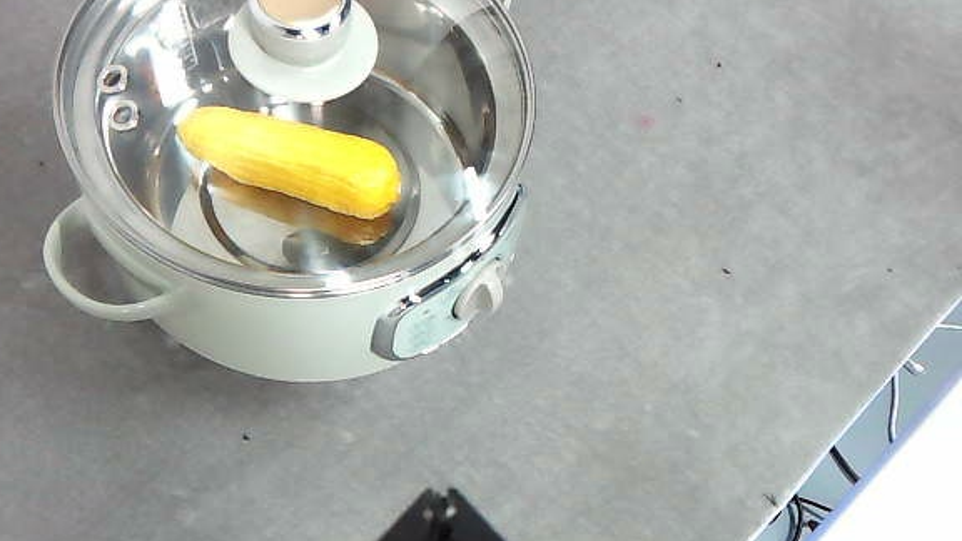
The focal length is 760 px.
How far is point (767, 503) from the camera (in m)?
0.479
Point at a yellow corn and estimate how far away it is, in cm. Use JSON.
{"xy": [293, 157], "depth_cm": 42.9}
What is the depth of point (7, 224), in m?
0.495
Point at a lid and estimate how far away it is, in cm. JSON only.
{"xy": [445, 62], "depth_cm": 45.5}
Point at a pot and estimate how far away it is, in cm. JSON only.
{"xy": [296, 321], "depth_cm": 37.0}
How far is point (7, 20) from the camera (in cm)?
55.2
